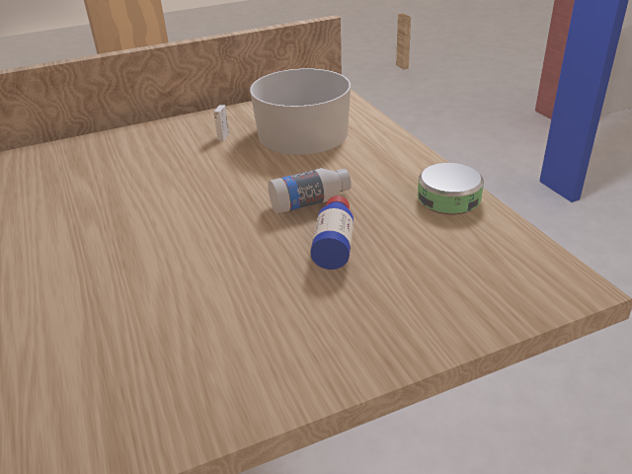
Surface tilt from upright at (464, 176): 90°
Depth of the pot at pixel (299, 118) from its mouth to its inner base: 79 mm
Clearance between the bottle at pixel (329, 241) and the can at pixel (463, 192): 101 mm
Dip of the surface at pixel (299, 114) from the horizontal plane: 87°
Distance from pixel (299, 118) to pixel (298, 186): 162 mm
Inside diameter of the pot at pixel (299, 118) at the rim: 154 mm
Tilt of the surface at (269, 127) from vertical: 4°
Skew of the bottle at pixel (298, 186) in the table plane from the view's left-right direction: 23°
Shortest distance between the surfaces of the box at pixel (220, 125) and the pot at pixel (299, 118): 47 mm
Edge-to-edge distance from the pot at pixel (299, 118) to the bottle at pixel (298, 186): 113 mm
